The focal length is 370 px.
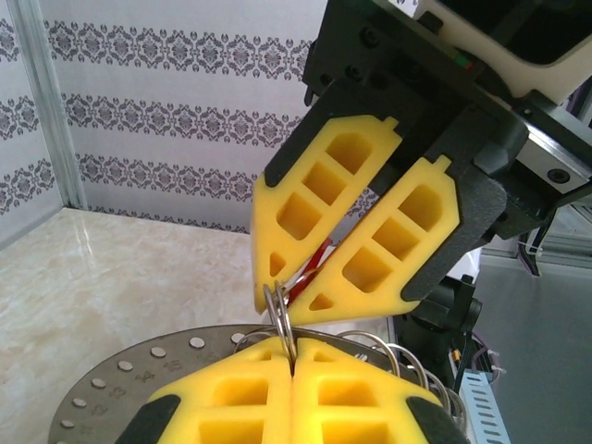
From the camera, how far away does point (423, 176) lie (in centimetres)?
10.2

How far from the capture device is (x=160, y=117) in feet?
2.48

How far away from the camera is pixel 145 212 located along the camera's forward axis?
0.88 meters

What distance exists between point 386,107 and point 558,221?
102.6 cm

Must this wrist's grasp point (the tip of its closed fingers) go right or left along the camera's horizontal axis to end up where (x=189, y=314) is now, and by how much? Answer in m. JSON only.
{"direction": "left", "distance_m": 0.156}

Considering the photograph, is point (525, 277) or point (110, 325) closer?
point (110, 325)

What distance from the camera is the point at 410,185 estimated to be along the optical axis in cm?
10.2

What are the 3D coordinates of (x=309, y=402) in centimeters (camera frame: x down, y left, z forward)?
(3.1, -0.3, 6.3)

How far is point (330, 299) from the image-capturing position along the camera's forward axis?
10.2cm

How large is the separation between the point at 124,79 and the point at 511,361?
842mm

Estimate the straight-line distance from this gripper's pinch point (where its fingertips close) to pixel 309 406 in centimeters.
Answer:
3.2

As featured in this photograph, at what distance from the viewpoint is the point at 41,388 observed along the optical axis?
17.16 inches

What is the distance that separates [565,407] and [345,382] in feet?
1.80

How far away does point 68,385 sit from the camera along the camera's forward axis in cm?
44.3

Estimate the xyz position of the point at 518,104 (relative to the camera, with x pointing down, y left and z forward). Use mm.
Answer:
(-37, -69, 109)

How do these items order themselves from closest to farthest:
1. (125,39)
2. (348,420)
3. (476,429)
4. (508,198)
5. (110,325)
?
(348,420)
(508,198)
(476,429)
(110,325)
(125,39)

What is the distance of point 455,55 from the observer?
10.5 cm

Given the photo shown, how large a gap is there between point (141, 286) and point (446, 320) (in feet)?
1.54

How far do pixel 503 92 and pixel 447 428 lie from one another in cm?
9.9

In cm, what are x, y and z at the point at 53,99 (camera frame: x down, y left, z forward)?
(-26.6, 50.1, 76.1)

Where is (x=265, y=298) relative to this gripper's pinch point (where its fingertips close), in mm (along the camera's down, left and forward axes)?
(-14, 8, 6)

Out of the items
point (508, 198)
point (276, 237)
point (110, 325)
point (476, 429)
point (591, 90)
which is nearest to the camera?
point (276, 237)

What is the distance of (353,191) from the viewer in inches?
4.11

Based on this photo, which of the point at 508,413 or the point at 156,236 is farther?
the point at 156,236

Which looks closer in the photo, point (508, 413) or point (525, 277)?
point (508, 413)

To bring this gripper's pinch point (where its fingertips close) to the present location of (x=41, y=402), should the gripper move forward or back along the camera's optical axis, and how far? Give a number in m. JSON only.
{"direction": "forward", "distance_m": 0.328}

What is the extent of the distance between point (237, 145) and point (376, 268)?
0.69m
